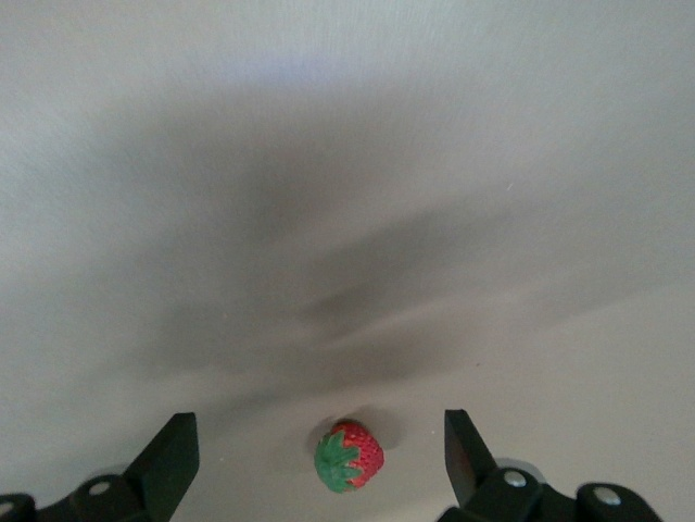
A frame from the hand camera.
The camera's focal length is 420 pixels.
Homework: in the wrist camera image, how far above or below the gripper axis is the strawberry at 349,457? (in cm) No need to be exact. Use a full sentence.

The TCP, moving up or down in the tool frame to center on the strawberry at 349,457, needs to go 4 cm down.

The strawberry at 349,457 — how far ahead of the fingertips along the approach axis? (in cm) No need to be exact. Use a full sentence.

Ignoring sideways offset, the strawberry at 349,457 is ahead of the fingertips along the gripper's axis by 4 cm.

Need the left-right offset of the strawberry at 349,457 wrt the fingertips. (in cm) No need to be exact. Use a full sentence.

I need to move sideways to line up with the strawberry at 349,457, and the move is 1 cm to the right.

